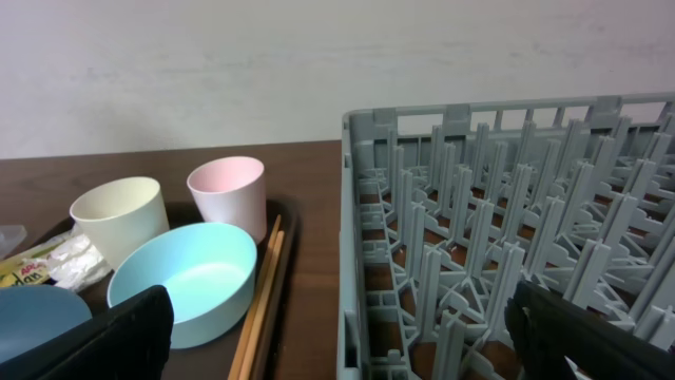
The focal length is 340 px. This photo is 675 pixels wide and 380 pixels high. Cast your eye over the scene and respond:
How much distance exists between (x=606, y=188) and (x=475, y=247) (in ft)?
0.715

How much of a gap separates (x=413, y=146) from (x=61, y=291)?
40.4 cm

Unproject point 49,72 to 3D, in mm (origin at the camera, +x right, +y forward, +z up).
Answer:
(-490, 582, 200)

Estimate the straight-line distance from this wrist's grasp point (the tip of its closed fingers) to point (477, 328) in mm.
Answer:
199

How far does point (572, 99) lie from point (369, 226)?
0.994ft

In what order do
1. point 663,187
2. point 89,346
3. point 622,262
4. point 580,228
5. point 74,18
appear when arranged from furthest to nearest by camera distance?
point 74,18
point 663,187
point 580,228
point 622,262
point 89,346

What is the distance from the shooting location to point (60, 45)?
56.0cm

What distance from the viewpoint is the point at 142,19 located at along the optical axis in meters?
0.537

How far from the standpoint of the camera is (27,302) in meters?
0.272

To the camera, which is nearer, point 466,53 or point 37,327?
point 37,327

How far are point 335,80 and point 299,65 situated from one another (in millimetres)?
65

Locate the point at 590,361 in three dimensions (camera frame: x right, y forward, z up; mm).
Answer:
(47, 62, -31)

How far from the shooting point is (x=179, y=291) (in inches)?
12.57

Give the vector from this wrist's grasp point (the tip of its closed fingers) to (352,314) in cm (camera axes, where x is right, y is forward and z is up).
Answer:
(0.9, 7.5, -2.7)

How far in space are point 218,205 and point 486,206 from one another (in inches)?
9.24

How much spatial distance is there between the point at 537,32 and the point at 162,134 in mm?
658

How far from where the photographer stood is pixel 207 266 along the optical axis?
0.337m

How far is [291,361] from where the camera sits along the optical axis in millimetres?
258

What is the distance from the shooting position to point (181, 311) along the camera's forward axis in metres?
0.299

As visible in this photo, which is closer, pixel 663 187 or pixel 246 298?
pixel 246 298

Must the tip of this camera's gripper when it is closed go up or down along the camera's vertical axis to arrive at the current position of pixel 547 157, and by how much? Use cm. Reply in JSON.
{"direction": "up", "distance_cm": 6.8}

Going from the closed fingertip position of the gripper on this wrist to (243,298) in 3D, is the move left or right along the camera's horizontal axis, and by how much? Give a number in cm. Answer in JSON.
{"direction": "left", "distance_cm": 7.3}

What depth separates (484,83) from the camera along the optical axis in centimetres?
56.8

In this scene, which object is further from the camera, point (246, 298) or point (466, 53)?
point (466, 53)

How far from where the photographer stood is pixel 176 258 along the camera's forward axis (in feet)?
1.068

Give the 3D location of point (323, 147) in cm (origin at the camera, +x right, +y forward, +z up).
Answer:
(-1.9, 59.9, 7.2)

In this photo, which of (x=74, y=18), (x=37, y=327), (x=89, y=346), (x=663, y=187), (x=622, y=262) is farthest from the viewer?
(x=74, y=18)
